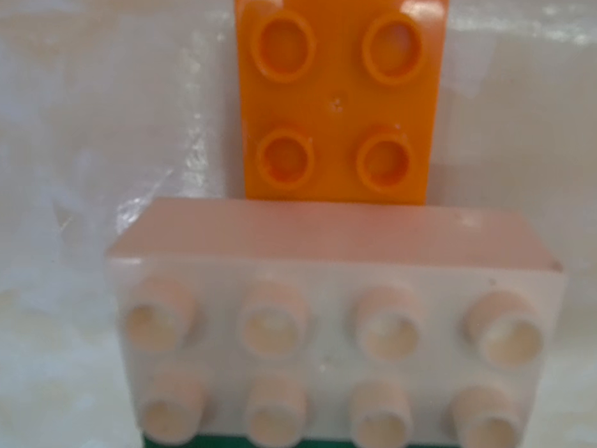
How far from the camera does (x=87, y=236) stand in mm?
105

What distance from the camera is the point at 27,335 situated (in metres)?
0.119

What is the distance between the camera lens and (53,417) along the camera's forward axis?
0.429 ft

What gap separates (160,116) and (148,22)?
1.7 centimetres

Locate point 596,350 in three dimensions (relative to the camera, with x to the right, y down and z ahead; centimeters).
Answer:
(7.8, 3.0, 10.9)

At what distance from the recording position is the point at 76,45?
3.45 inches

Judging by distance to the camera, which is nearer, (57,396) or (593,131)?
(593,131)

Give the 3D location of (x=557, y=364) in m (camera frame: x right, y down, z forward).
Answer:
(0.068, 0.034, 0.111)

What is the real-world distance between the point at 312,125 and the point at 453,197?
4.2 cm

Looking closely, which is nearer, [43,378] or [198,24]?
[198,24]

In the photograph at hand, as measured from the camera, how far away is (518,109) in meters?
0.086

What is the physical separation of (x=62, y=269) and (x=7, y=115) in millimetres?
36

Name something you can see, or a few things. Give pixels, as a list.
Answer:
- white brick (334, 344)

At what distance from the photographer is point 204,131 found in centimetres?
9.3

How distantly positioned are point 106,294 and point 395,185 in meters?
0.080

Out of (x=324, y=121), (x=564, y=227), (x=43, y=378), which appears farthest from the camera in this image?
(x=43, y=378)

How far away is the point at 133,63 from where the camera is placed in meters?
0.088

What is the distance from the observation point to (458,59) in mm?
83
